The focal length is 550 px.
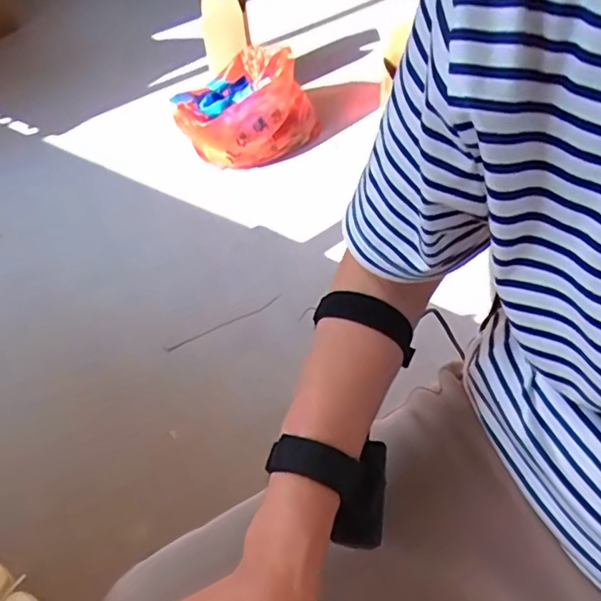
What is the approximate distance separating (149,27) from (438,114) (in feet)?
7.26

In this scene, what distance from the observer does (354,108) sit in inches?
70.49

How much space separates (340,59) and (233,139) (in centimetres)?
60.1

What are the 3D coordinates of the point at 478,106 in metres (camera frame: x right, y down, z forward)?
(0.070, -0.076, 0.216)

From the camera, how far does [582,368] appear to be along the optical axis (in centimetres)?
27.6

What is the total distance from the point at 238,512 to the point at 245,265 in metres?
0.86

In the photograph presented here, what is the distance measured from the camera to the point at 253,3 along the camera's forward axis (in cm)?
168.7

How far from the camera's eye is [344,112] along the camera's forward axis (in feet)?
5.72

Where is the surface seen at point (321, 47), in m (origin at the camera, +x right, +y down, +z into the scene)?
(0.069, -0.825, 1.800)

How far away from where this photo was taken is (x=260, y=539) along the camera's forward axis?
328 millimetres

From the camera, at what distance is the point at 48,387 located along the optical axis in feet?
3.89

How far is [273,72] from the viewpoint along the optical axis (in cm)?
153.3

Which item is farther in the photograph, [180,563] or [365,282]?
[180,563]

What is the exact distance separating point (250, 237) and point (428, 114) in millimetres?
1067

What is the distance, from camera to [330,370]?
369 mm

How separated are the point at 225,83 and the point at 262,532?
151.5 cm

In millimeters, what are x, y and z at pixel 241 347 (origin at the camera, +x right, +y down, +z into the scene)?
(-137, 109, 1282)

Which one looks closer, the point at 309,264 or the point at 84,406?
the point at 84,406

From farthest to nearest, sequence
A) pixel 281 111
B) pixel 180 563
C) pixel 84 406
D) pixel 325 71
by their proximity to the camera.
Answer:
1. pixel 325 71
2. pixel 281 111
3. pixel 84 406
4. pixel 180 563

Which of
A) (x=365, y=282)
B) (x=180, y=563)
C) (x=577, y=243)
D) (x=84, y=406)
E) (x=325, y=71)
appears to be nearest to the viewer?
(x=577, y=243)

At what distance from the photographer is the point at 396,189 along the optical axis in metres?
0.32

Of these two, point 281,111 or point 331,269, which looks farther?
point 281,111

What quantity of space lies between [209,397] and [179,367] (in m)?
0.11
